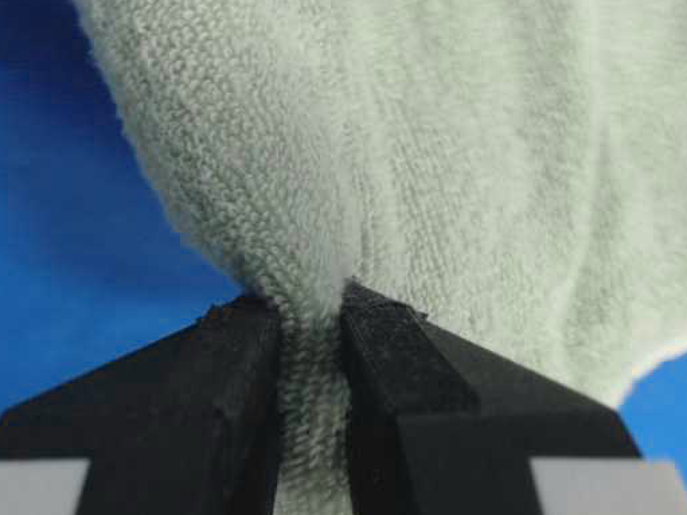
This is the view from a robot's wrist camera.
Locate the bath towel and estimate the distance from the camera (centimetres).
(x=444, y=155), 18 centimeters
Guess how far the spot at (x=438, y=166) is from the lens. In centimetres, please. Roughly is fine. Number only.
18
